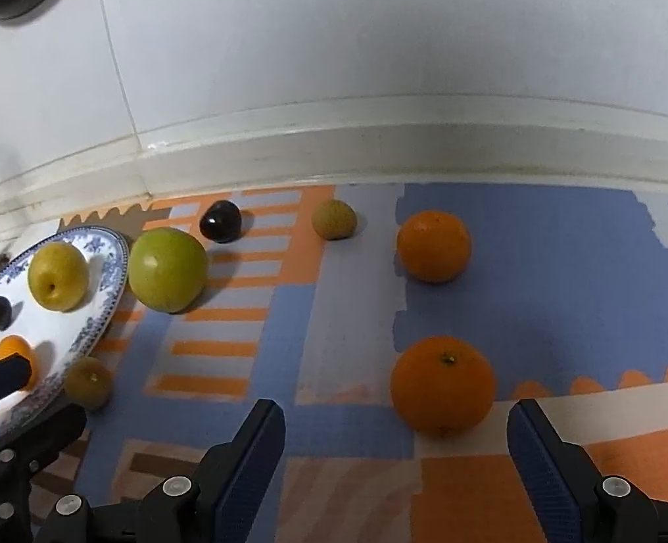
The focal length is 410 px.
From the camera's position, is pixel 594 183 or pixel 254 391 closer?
pixel 254 391

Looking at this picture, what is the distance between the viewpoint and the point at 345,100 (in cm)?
29.9

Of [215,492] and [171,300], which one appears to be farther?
[171,300]

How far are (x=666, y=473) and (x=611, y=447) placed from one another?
30 millimetres

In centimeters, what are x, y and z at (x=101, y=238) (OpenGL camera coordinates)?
(-19.3, 2.9, -29.5)

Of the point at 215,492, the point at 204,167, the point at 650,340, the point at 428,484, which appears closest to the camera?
the point at 215,492

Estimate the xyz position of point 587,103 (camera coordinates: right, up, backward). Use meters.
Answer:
(0.199, 0.142, -0.262)

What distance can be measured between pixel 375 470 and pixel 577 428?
0.087 m

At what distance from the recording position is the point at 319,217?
25.3cm

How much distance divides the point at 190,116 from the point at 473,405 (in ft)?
1.034

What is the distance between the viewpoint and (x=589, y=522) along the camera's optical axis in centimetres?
5.5

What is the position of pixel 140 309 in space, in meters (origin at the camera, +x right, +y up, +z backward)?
(-0.125, -0.023, -0.239)

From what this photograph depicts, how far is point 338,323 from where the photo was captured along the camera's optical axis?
205 millimetres

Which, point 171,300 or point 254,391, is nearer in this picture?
point 254,391

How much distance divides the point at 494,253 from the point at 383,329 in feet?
0.281

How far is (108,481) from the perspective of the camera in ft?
0.499

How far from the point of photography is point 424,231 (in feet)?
0.668

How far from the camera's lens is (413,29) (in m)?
0.253

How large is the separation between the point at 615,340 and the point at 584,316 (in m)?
0.022

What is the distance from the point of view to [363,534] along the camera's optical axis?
12.5cm

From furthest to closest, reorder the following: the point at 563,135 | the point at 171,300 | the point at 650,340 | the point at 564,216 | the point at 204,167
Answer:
the point at 204,167 → the point at 563,135 → the point at 564,216 → the point at 171,300 → the point at 650,340

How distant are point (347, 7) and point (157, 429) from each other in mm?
289

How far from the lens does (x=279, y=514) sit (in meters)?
0.135
